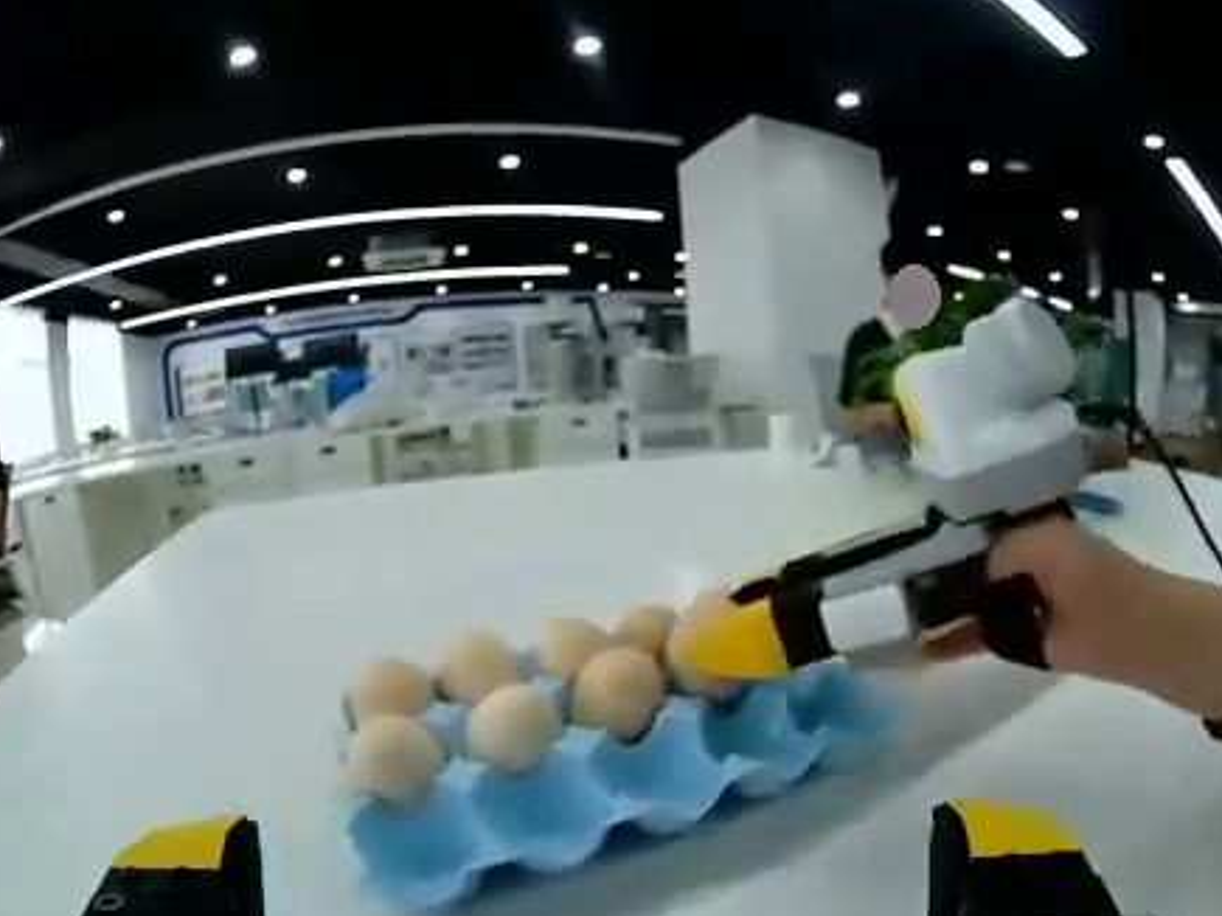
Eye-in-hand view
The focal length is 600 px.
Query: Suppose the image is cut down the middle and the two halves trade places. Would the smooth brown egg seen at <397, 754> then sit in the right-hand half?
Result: yes
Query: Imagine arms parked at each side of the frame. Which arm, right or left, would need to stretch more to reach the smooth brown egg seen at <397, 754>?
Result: right
